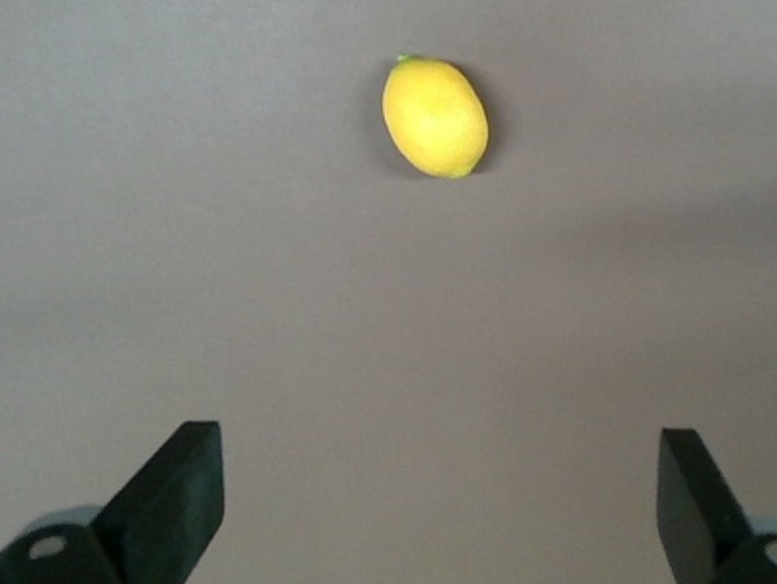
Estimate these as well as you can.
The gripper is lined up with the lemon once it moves 0.027 meters left and 0.084 meters up.
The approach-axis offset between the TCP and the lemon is 0.341 meters.
